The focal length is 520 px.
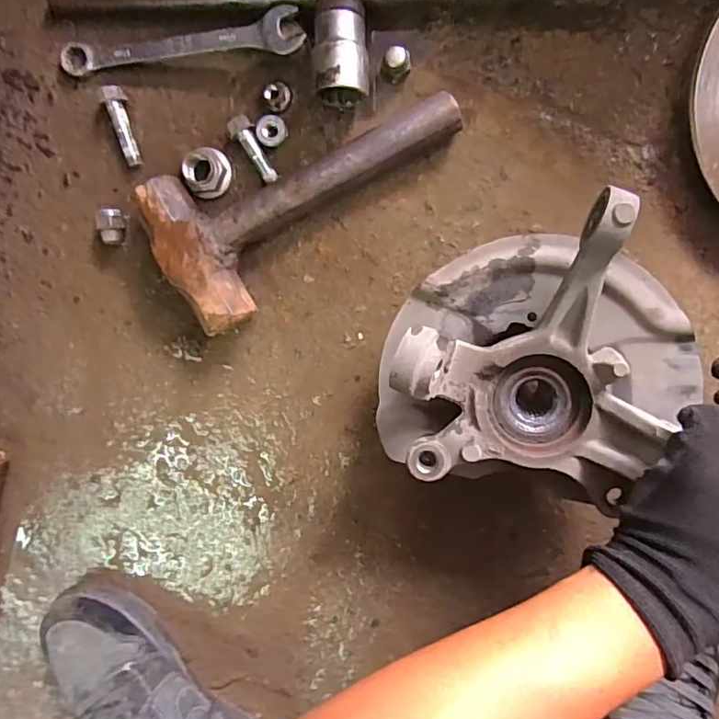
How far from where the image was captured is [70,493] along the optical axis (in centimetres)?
52.1

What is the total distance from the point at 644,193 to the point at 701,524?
0.273 meters

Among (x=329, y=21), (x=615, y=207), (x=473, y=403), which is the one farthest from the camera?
(x=329, y=21)

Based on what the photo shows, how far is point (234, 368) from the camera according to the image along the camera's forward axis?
478 millimetres

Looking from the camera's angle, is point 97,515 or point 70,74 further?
point 97,515

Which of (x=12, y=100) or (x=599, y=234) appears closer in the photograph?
(x=599, y=234)

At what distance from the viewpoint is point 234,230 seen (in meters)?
0.415

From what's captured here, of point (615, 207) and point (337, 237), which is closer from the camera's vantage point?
point (615, 207)

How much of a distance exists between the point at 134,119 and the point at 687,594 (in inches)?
20.01

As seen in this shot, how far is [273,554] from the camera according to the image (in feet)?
1.630

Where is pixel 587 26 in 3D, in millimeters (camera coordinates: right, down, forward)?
(178, -260, 379)

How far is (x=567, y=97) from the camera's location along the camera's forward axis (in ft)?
1.280

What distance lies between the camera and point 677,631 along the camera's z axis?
0.237 m

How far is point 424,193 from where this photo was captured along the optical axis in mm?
426

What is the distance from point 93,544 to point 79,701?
125 millimetres

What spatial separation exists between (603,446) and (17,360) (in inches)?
19.85

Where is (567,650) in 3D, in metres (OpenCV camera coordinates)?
(0.095, 0.131, 0.234)

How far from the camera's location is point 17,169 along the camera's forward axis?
47.3cm

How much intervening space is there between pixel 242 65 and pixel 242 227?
0.139 meters

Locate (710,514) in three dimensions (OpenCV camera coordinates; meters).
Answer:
(0.165, 0.072, 0.233)

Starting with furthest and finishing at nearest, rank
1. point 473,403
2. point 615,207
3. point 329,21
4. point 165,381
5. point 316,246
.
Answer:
point 165,381 > point 316,246 > point 329,21 > point 473,403 > point 615,207

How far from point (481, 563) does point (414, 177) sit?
1.116ft

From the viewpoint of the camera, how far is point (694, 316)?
0.405m
